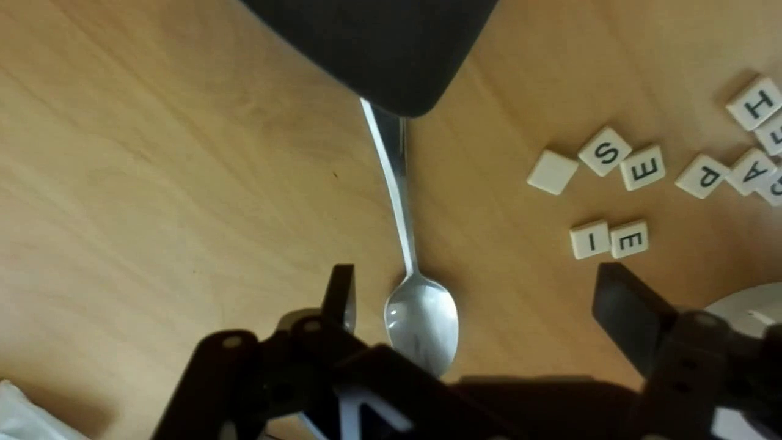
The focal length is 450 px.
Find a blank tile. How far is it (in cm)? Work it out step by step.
Position in the image: (552, 173)
Opposite edges: (543, 190), (561, 155)
Size in the image = √((561 − 543)² + (190 − 155)²) = 39 px
Actual size ≈ 1.8 cm
Distance from the camera = focal length × actual size / size in the image = 450 × 1.8 / 39 = 20.8 cm
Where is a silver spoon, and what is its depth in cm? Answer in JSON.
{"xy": [422, 318], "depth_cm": 25.2}
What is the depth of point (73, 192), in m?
0.218
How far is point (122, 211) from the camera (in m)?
0.224
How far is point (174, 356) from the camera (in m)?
0.274
